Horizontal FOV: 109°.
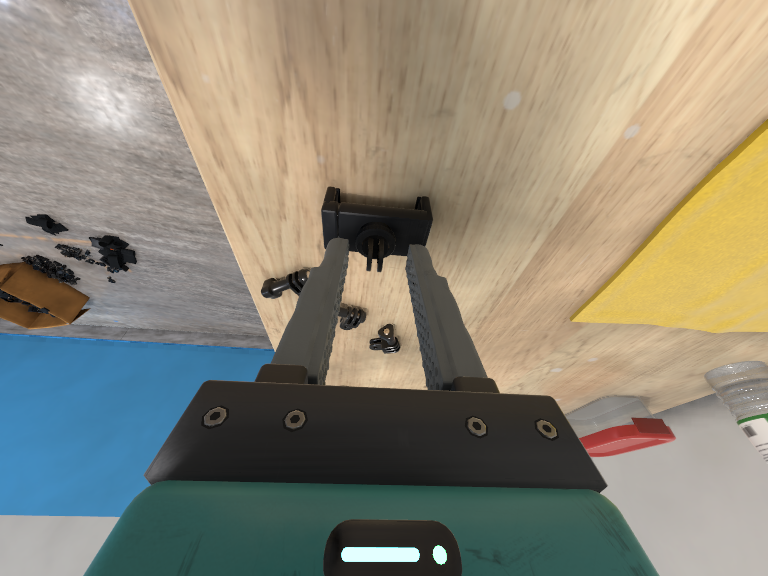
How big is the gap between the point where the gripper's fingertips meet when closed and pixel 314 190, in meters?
0.063

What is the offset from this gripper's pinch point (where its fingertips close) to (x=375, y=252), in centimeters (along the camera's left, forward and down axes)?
(0.2, 0.4, -0.2)

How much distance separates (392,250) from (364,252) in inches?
0.69

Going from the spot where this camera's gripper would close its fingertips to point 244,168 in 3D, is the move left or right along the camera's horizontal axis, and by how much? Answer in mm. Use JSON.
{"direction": "left", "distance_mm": 83}

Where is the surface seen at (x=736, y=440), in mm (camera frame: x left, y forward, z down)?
(-557, 436, 241)

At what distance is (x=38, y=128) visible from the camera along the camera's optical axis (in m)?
0.977

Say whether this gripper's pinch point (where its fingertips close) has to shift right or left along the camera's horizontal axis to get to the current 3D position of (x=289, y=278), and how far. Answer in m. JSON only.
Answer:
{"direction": "left", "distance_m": 0.077}

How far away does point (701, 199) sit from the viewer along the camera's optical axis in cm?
17.8

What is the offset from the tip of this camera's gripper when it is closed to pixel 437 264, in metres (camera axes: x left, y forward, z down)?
(-0.049, 0.067, 0.001)

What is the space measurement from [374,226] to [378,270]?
2.6 centimetres

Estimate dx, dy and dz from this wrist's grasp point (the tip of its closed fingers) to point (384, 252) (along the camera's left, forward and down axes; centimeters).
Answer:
(-0.4, 0.4, -0.2)

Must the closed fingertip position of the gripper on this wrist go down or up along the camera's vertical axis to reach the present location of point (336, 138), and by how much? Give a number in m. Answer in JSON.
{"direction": "up", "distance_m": 0.065}

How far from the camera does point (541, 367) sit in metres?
0.387

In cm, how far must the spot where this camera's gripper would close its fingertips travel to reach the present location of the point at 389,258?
6.3

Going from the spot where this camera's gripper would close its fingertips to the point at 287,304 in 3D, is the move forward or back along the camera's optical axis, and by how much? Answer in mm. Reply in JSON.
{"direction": "forward", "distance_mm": 113}

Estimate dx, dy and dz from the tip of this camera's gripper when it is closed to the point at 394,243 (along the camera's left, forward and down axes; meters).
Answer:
(-0.010, 0.002, -0.007)

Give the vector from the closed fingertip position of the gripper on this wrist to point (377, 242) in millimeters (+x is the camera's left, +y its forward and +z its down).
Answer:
(0, -2, -7)

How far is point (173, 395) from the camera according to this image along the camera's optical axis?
68.97 inches

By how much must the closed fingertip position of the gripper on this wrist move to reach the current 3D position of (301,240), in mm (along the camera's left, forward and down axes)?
(61, 48, -17)

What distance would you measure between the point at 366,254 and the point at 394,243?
19 millimetres
